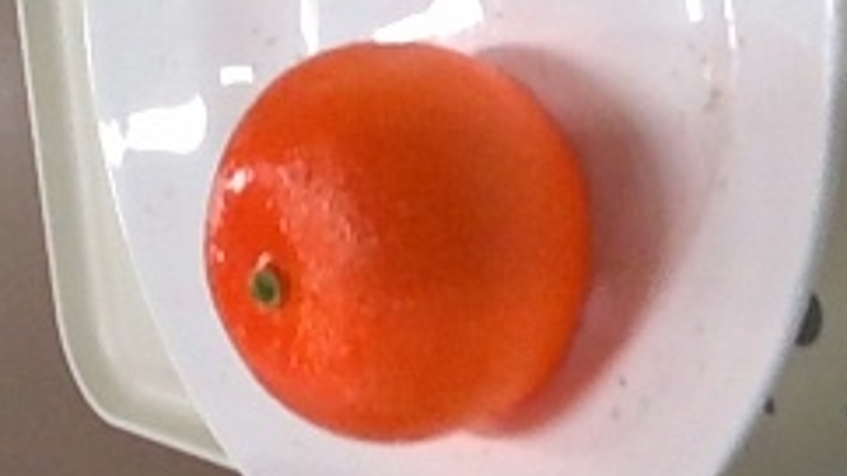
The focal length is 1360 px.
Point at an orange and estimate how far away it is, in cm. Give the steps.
Location: (400, 204)
Endpoints: (397, 47), (397, 439)
Span in pixels = 439 − 47 = 392 px
True span ≈ 7.1 cm
Depth = focal length × true span / span in pixels = 1360 × 7.1 / 392 = 24.6 cm
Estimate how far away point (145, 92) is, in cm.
35.6
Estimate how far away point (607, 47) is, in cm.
24.9
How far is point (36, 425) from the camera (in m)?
0.52
